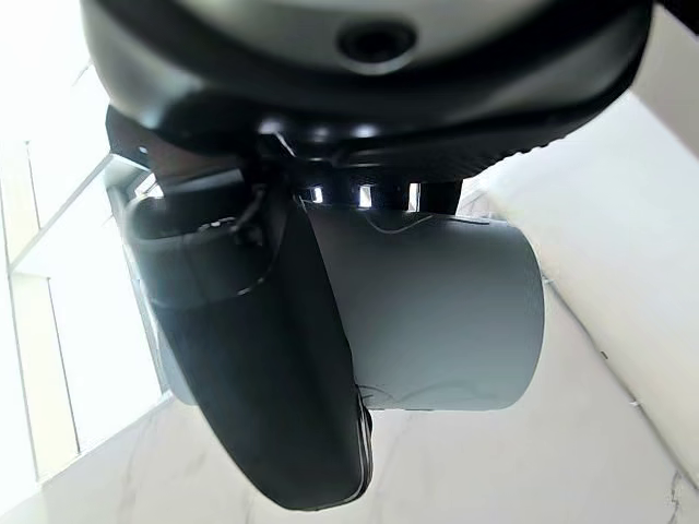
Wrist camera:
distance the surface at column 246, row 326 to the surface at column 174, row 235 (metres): 0.022
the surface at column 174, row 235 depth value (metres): 0.061
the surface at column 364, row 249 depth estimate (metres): 0.093
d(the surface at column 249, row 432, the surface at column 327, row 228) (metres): 0.054
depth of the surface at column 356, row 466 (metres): 0.080
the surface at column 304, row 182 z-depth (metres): 0.075
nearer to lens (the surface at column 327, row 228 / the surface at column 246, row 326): surface at column 246, row 326
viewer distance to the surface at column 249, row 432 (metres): 0.072
